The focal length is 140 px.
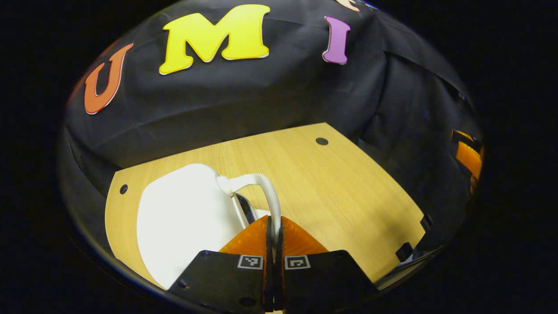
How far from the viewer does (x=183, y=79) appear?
10.57 inches

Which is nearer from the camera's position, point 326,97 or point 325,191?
point 325,191

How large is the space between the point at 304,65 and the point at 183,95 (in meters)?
0.397

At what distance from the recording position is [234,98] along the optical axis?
15.01 inches

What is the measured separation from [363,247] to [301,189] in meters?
0.265

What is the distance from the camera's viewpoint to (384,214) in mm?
306

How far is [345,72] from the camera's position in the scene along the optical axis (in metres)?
0.434

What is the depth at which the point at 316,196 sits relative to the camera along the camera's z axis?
0.364 metres

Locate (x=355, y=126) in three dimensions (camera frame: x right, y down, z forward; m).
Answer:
(0.426, -0.195, 0.689)

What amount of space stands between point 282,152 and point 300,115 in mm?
190

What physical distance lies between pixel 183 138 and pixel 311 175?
0.445 m

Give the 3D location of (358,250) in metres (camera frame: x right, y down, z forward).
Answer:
(0.203, 0.269, 0.238)

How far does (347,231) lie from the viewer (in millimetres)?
283

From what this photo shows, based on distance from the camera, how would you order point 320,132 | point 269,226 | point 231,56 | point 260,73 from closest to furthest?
1. point 269,226
2. point 231,56
3. point 260,73
4. point 320,132

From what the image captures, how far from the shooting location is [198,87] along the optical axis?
1.005 ft

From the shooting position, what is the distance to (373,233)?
26.7 cm

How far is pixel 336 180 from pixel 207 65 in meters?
0.547

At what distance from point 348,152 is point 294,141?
22.4 cm

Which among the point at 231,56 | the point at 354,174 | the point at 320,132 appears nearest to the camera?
the point at 231,56

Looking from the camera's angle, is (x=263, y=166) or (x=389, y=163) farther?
(x=389, y=163)

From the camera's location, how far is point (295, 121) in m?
0.543

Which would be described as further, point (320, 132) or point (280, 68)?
point (320, 132)

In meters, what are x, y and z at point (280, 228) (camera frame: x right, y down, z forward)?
(0.002, 0.071, 0.108)
